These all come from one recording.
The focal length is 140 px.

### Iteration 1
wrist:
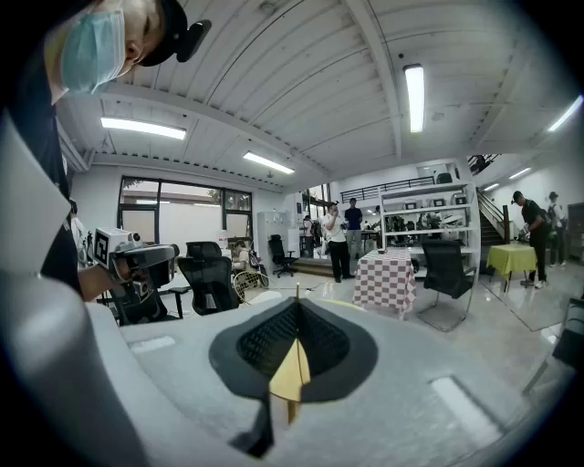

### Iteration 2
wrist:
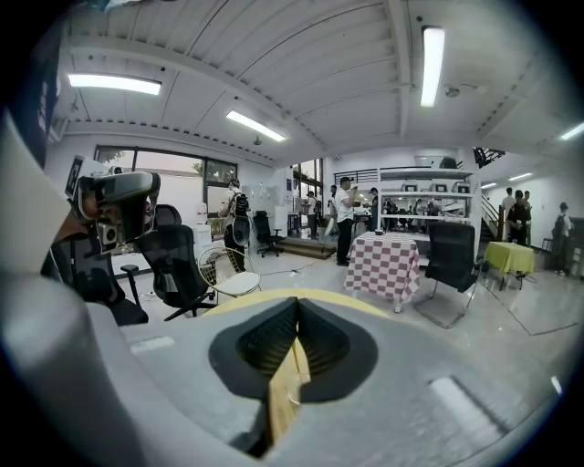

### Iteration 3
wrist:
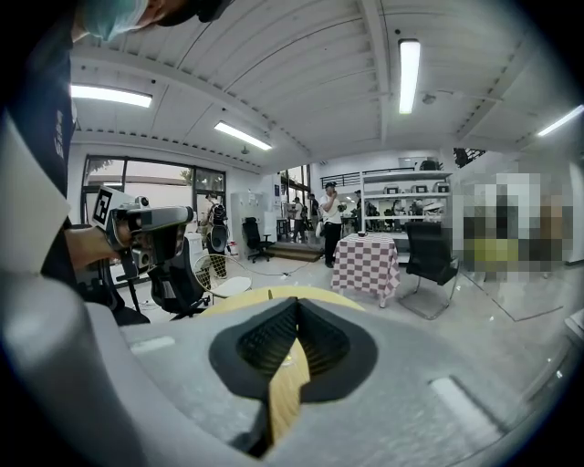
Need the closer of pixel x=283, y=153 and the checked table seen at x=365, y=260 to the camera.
The checked table seen at x=365, y=260.
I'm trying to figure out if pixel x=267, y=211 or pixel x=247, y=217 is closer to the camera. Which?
Pixel x=247, y=217.
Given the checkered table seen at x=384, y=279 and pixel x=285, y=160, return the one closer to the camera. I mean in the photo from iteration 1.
The checkered table seen at x=384, y=279.
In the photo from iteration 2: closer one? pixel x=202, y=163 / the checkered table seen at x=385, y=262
The checkered table seen at x=385, y=262.
